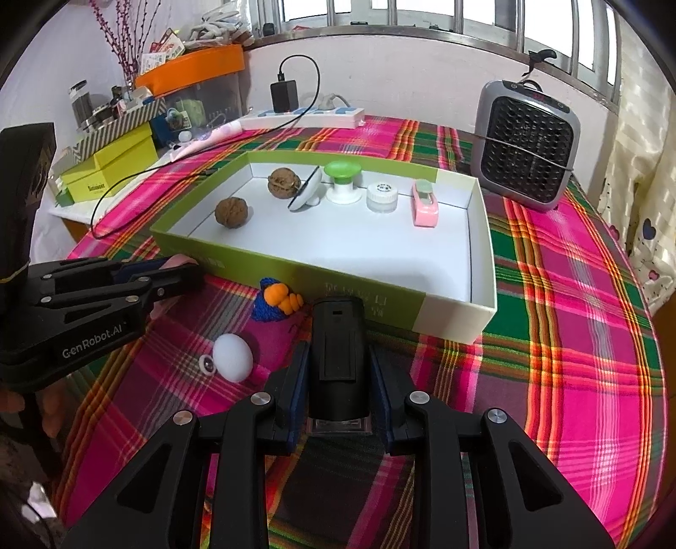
How far from the camera would you say the pink toy car near x=424, y=206 is? A rough figure will do.
Answer: ~19 cm
What's the depth of the green-topped knob near x=342, y=181 in this frame? A rough figure will do.
Answer: ~21 cm
Pick the farther one: the white cap near x=382, y=194 or the blue-orange knitted toy near x=277, y=301.
Answer: the white cap
Camera-wise, the black block near x=338, y=350 or the grey fan heater near x=526, y=145, which is closer?
Answer: the black block
